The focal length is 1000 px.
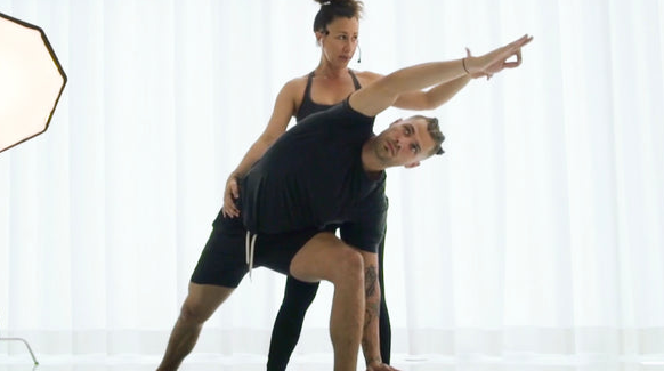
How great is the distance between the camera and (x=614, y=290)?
4412 millimetres

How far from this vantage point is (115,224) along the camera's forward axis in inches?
184

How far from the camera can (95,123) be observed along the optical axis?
477 cm

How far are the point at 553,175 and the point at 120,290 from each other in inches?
80.2

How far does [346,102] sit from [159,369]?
1.14 m

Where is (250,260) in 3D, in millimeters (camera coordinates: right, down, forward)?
(-206, 190, 2531)

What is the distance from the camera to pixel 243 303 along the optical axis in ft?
15.0

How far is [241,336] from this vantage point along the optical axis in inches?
179

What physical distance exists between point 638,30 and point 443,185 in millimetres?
1101

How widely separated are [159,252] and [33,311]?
0.67m

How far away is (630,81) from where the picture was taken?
14.7 ft

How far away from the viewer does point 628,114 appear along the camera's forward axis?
14.7 ft

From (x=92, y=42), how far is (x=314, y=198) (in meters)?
2.85

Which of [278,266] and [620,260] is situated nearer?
[278,266]

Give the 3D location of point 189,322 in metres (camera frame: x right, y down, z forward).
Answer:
(-0.40, 0.38, 2.79)

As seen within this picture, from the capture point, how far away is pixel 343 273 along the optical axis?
227 cm

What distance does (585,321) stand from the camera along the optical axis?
14.5 ft

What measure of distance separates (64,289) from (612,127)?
2610mm

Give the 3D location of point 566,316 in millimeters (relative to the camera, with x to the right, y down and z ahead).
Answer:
(1003, 562, 4408)

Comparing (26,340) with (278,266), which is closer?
(278,266)

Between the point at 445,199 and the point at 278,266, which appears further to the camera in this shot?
the point at 445,199
